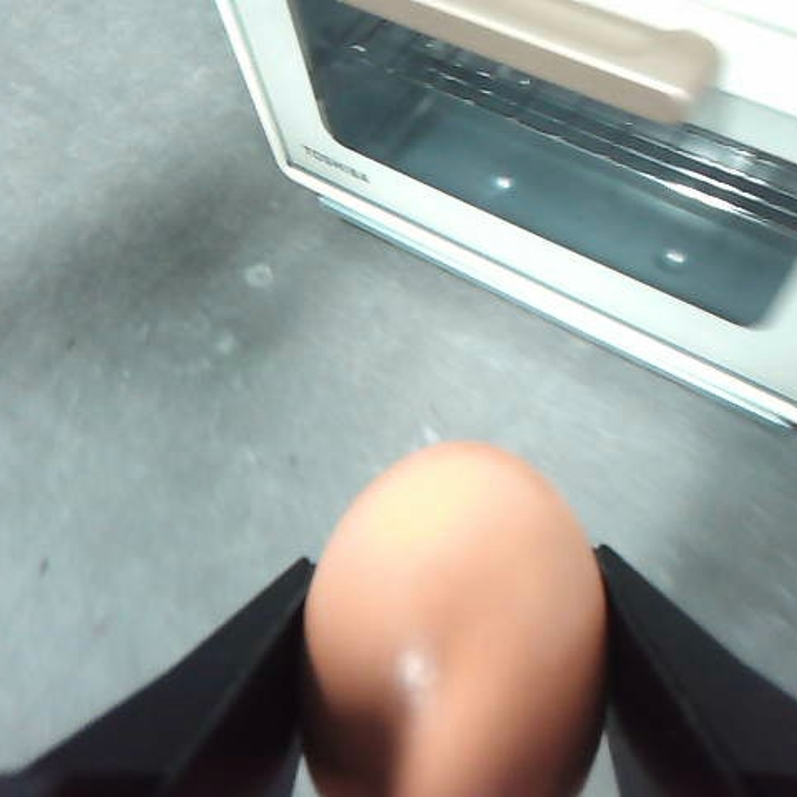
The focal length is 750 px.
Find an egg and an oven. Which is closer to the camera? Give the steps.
Egg: pixel (457, 605), depth ≈ 8.6 cm
Oven: pixel (719, 186), depth ≈ 37.6 cm
Compare the depths: 8.6 < 37.6
Closer to the camera: egg
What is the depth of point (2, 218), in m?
0.446
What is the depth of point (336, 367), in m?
0.387
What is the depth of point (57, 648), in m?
0.331
